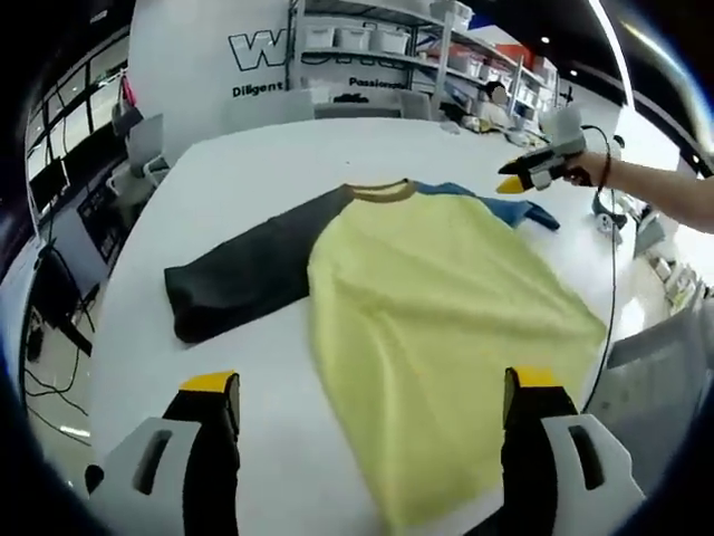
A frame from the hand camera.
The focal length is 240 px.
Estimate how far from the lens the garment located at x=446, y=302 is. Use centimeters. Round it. 23 cm
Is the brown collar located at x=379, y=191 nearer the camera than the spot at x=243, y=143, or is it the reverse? the brown collar located at x=379, y=191
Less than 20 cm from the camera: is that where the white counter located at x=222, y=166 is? nope
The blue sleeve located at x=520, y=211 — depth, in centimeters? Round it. 38 cm
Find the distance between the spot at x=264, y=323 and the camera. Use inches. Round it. 8 in
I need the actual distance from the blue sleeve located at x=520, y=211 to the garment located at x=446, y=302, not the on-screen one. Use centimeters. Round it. 30 cm
